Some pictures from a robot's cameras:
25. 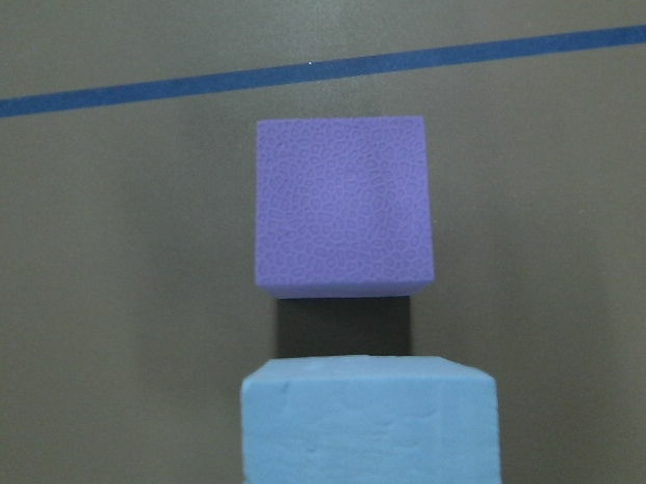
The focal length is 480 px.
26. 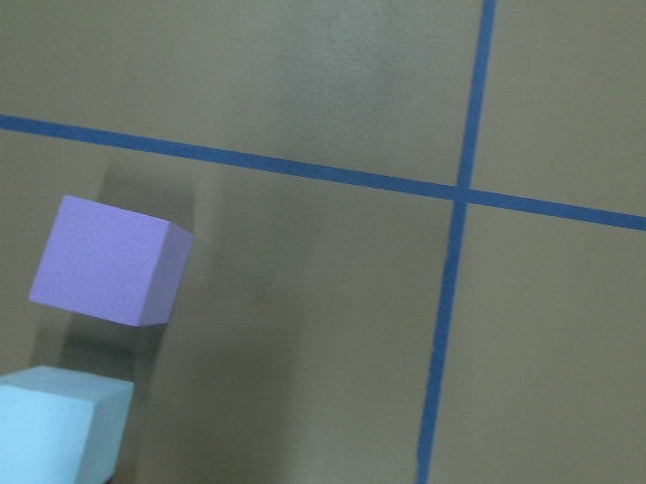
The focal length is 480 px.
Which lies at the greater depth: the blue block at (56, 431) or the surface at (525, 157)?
surface at (525, 157)
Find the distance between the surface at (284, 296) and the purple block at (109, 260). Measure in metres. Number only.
0.113
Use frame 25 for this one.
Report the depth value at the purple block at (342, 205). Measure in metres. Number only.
0.166
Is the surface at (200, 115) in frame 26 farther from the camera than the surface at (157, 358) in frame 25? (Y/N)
Y
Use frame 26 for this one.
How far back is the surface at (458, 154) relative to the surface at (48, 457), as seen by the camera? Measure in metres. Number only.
0.105
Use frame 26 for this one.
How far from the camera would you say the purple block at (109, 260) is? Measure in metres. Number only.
0.260
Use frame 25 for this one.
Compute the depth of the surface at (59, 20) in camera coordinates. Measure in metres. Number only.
0.251
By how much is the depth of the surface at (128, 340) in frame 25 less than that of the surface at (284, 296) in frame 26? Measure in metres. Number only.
0.103
